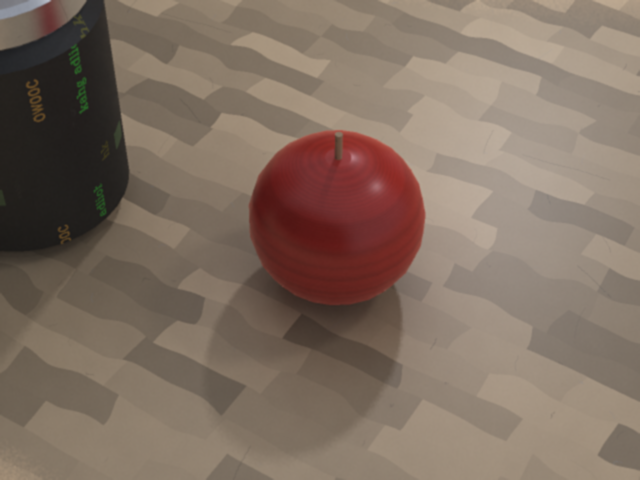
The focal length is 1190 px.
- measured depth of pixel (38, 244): 428 millimeters
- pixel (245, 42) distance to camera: 523 millimeters
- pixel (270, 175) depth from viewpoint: 396 millimeters
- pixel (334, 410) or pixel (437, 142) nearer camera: pixel (334, 410)
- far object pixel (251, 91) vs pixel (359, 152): pixel (251, 91)
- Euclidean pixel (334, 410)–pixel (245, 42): 199 millimeters
